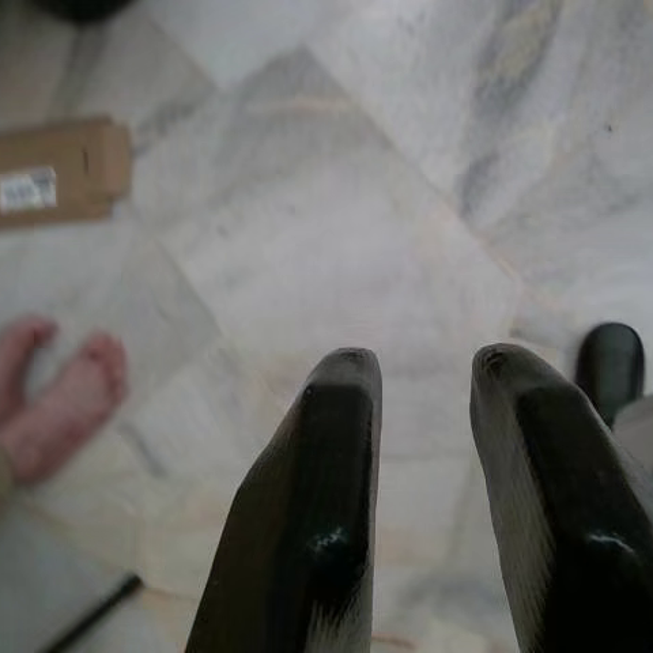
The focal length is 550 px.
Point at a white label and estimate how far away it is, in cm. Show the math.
Location: (42, 173)
Edge pixels: (24, 171), (29, 210)
Apparent span = √((29 − 24)² + (210 − 171)²) = 39 px
True span ≈ 6.1 cm
Depth = focal length × true span ÷ apparent span = 550 × 6.1 ÷ 39 = 86.0 cm
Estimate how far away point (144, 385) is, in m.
0.759
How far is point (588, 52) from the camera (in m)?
0.642
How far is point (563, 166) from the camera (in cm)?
63.4
